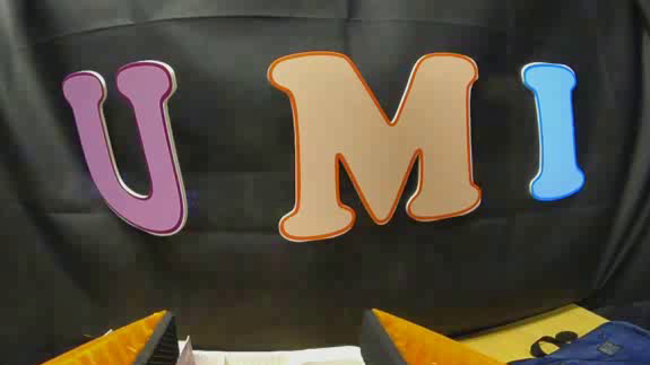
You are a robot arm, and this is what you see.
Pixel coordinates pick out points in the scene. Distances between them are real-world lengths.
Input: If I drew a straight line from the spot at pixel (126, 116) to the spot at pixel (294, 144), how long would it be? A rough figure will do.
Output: approx. 25 centimetres
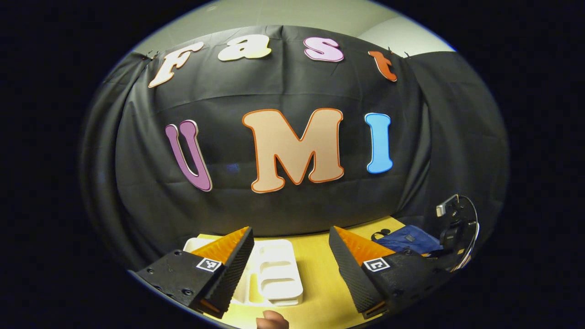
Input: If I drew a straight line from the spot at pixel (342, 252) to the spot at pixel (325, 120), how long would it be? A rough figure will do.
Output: approx. 43 centimetres
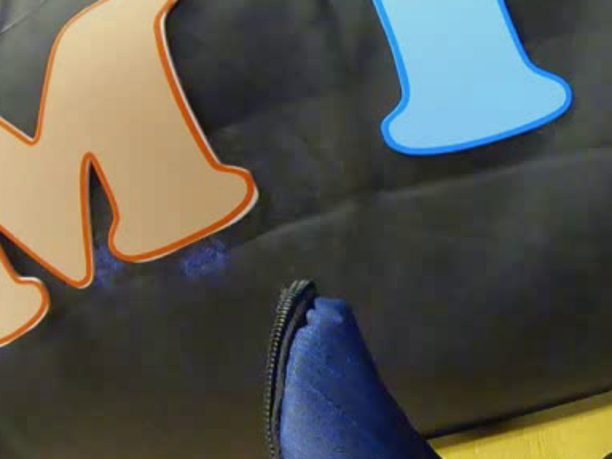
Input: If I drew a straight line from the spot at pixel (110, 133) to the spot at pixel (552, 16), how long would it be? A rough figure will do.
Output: approx. 36 centimetres
